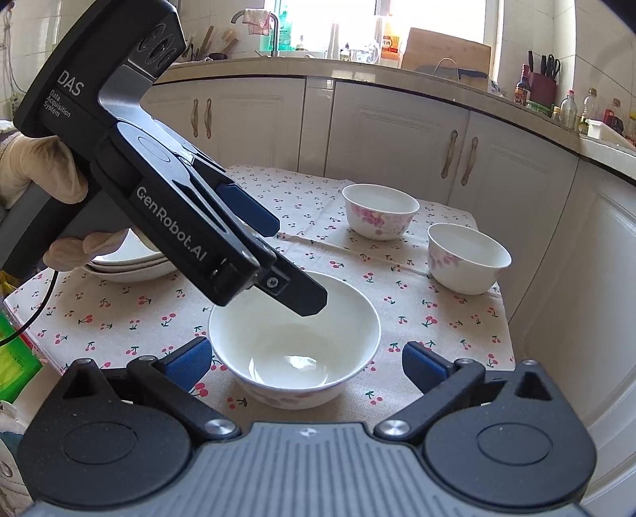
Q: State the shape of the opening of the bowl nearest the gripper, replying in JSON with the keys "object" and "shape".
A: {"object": "bowl", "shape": "round"}
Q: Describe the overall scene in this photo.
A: A gripper is positioned over a table in a kitchen, with bowls and stacked plates resting on a white tablecloth patterned with small red cherries. A gloved hand holds another black gripper device on the left. Behind the table are white cabinets, a countertop with a sink faucet, a cutting board and various bottles.
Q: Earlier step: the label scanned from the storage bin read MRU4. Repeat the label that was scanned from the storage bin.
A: MRU4
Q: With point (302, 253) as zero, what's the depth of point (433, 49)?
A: 49 cm
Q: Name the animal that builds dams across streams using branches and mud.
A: The beaver builds dams from branches and mud.
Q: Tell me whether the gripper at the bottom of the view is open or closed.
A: It is open.
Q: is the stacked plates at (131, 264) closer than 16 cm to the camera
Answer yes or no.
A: No
